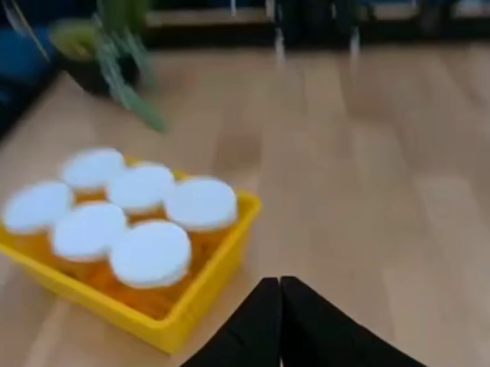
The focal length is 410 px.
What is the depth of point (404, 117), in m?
0.43
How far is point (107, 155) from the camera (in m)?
0.29
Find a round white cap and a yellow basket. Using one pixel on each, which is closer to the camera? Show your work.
Round white cap: at (90, 229), depth: about 23.8 cm
Yellow basket: at (166, 332), depth: about 21.3 cm
Depths: 21.3 < 23.8
Closer: yellow basket
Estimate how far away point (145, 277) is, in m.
0.21
